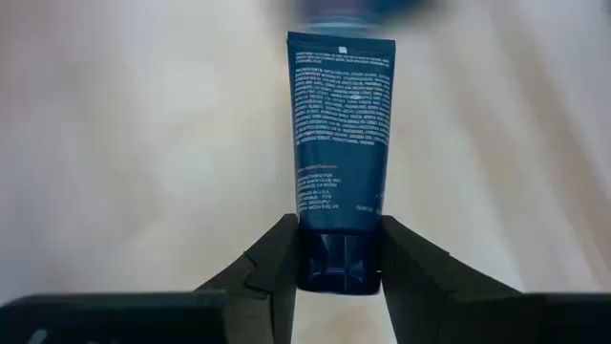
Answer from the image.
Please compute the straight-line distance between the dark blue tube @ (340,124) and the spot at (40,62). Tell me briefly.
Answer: Roughly 16.0 centimetres in a straight line.
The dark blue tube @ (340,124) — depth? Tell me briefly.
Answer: Around 9.5 centimetres.
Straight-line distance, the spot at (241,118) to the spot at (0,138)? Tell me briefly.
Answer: Best guess: 11.2 centimetres.
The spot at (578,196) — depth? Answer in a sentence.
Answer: It's about 18.0 centimetres away.
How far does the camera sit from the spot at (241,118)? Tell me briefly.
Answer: Close to 16.1 centimetres.
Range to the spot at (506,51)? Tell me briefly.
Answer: Looks like 18.9 centimetres.
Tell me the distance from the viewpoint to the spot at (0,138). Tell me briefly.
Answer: Estimated at 14.5 centimetres.
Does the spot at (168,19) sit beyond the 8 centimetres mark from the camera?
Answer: yes
